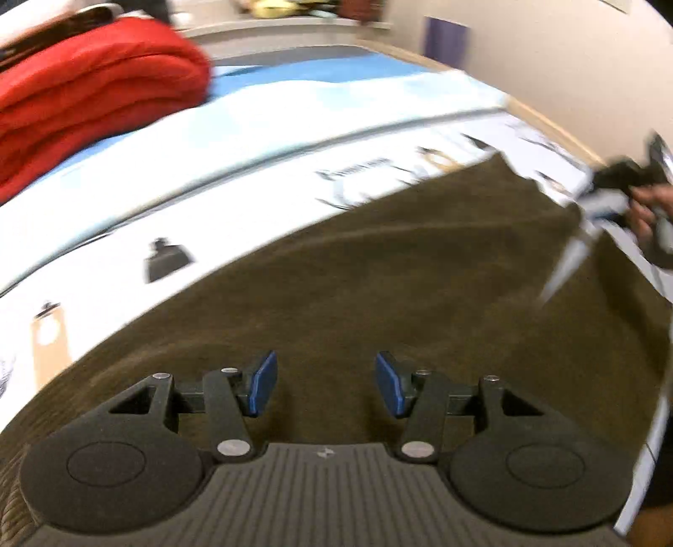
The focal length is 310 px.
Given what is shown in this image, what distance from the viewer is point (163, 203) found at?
0.340m

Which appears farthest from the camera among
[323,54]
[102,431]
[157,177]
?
[323,54]

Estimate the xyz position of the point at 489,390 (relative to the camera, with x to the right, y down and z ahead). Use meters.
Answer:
(0.050, 0.034, 0.084)

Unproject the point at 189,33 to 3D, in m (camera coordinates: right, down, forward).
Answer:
(-0.484, -0.861, 0.755)

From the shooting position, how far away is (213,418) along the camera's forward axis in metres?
0.072

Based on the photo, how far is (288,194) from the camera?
362 millimetres

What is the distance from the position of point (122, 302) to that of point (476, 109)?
34.34 inches

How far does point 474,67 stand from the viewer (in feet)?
3.510

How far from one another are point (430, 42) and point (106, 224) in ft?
4.546

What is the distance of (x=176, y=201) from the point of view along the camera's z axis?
34.3cm

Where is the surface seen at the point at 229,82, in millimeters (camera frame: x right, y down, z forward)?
(-235, -471, 609)

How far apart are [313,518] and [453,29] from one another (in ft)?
5.029

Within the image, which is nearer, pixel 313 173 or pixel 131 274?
pixel 131 274

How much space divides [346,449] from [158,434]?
4.4cm

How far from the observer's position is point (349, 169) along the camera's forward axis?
1.340 ft

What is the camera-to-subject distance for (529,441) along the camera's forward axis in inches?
2.19

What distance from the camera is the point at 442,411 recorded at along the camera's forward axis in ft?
0.251

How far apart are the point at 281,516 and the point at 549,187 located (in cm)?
63.1

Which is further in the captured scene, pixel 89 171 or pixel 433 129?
pixel 433 129

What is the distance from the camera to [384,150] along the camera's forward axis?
455 mm

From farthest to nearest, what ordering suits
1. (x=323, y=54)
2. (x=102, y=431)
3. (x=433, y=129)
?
(x=323, y=54)
(x=433, y=129)
(x=102, y=431)

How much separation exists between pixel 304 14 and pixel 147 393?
58.03 inches
